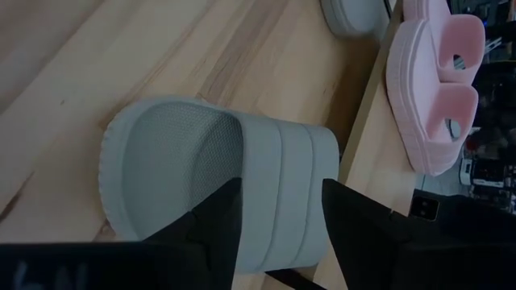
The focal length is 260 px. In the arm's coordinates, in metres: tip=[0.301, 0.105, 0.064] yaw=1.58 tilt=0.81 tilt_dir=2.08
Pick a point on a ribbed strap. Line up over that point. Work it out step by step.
Ribbed strap: pixel (282, 193)
Spot straight below the gripper: (209, 181)
Offset right in the picture ≈ 0.029 m
Offset up in the picture ≈ -0.007 m
Picture right, in the arm's axes = (cos(yaw), sin(yaw)) = (cos(1.58), sin(1.58)) = (-0.009, 1.000)
Picture up, in the arm's axes = (-sin(yaw), cos(yaw)) = (-1.000, -0.009)
Move = offset right * picture right + offset up * picture up = 0.029 * (-0.009, 1.000) + (-0.007) * (-1.000, -0.009) = (0.007, 0.029) m
Target = tip + move = (0.301, 0.105) + (0.007, 0.029) = (0.308, 0.134) m
Length of the move = sqrt(0.007^2 + 0.029^2) = 0.030 m
Lined up already (within 0.02 m)? 0.030 >= 0.02, so no
